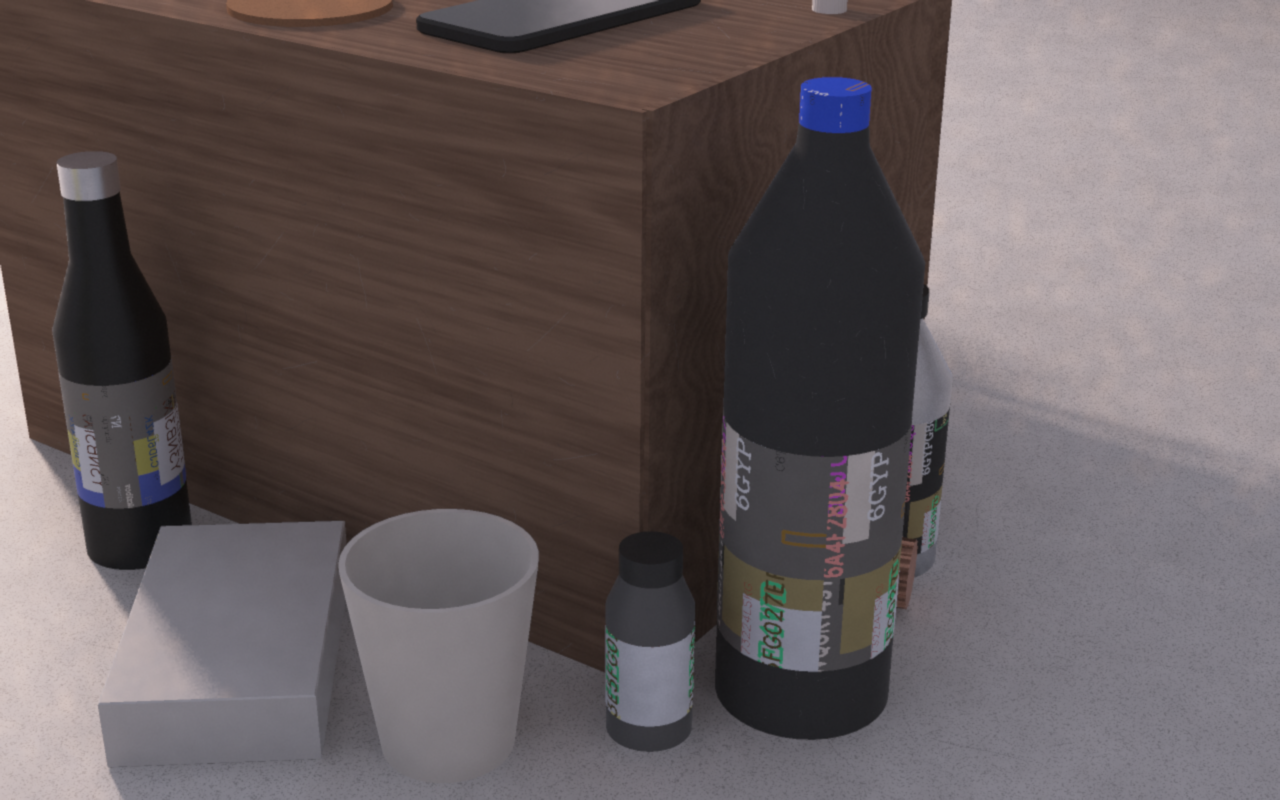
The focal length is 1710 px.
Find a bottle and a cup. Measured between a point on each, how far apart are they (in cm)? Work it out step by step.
Bottle: at (816, 431), depth: about 75.6 cm
Cup: at (445, 655), depth: about 75.5 cm
Gap in the image plane: about 19.1 cm
Depth gap = 75.6 - 75.5 = 0.1 cm
Straight-line distance = sqrt(gap in the image plane^2 + depth gap^2) = sqrt(19.1^2 + 0.1^2) = 19.1 cm
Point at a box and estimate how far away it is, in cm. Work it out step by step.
Location: (228, 647)
Opposite edges: (118, 647), (338, 640)
Span in pixels = sqrt((338 - 118)^2 + (647 - 640)^2) = 220 px
Physical span: about 10.6 cm
Distance = focal length * physical span / span in pixels = 1710 * 10.6 / 220 = 82.4 cm
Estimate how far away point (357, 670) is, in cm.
87.9
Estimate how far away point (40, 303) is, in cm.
104.8
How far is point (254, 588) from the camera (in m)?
0.880
